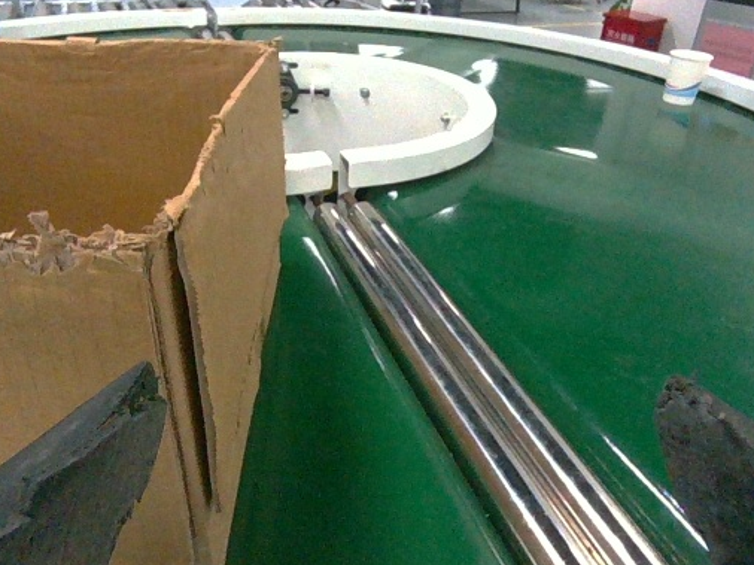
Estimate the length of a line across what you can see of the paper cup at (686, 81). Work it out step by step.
Real size: about 9.7 cm
Opposite edges: (683, 104), (691, 51)
Apparent size = sqrt((691 - 683)^2 + (104 - 51)^2) = 54 px
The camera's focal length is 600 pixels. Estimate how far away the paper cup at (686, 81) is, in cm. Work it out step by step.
Distance from the camera = focal length * real size / apparent size = 600 * 9.7 / 54 = 107.8 cm
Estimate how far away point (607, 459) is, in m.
0.374
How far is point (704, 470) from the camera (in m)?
0.087
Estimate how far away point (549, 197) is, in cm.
73.2
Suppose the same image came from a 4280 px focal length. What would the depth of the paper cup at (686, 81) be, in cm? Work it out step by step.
Distance from the camera = focal length * real size / apparent size = 4280 * 9.7 / 54 = 768.8 cm
